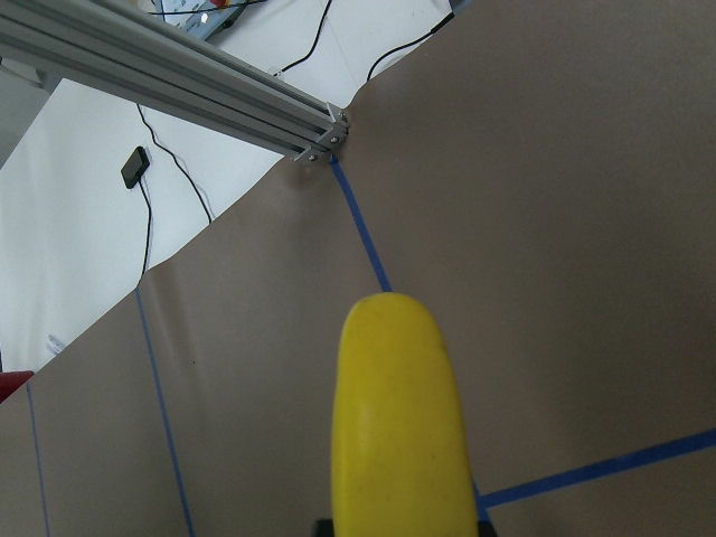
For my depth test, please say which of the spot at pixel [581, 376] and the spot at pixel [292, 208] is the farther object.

the spot at pixel [292, 208]

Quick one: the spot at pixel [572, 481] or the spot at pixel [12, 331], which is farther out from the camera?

the spot at pixel [12, 331]

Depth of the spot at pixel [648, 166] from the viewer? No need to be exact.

372 mm

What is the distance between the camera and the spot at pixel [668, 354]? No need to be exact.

356 mm

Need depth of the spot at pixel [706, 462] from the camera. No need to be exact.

339 mm

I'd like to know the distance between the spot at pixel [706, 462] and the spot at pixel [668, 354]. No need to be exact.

73 mm

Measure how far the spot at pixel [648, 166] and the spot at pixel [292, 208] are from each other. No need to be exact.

354 mm

